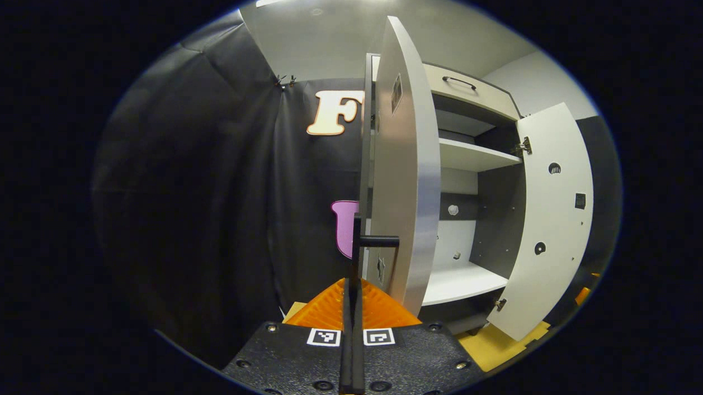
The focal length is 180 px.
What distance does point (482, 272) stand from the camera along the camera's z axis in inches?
19.28

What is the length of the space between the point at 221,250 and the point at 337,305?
1.830ft

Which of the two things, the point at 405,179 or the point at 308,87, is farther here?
the point at 308,87

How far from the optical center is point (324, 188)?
2.608ft

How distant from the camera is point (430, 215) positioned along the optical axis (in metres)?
0.09

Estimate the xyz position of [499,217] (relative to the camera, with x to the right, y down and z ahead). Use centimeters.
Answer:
(54.3, 8.0, 48.9)

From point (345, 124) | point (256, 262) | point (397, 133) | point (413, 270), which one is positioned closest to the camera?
point (413, 270)

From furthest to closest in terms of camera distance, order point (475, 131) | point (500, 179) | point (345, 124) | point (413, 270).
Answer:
point (345, 124)
point (475, 131)
point (500, 179)
point (413, 270)

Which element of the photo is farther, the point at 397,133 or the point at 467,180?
the point at 467,180

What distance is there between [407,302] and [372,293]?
2.8 centimetres

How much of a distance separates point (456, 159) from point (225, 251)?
83.2cm

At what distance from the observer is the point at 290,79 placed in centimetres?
81.9

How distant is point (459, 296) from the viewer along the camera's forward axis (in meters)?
0.36

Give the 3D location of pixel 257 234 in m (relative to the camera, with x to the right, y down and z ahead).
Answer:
(-0.410, 0.183, 0.688)

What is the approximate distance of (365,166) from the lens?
336mm

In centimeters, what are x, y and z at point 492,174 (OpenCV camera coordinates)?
(55.2, -10.9, 53.7)

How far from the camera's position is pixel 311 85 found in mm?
807

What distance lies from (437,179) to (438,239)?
2.200 feet

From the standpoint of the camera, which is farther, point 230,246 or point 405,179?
point 230,246

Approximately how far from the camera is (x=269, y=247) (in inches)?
31.14

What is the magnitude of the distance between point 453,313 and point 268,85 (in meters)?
1.40

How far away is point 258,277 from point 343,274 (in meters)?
0.41

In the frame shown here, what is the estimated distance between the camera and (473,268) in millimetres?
555
